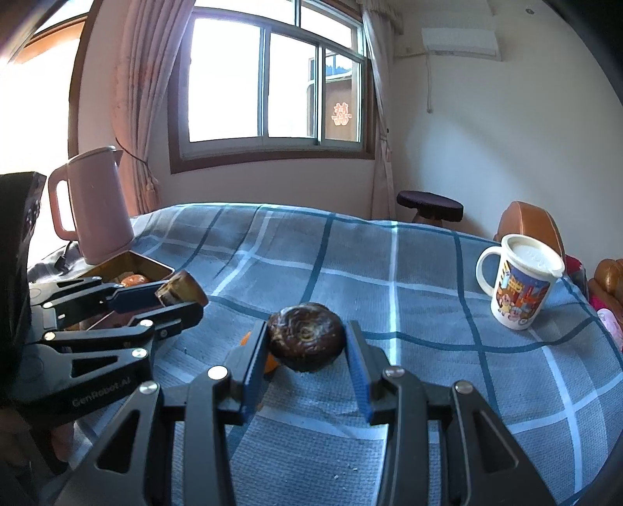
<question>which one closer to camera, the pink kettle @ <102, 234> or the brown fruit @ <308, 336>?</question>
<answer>brown fruit</answer>
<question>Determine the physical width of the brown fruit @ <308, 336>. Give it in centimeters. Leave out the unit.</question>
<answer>3.6</answer>
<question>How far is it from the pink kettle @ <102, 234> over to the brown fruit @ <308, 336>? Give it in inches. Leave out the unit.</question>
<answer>18.8</answer>
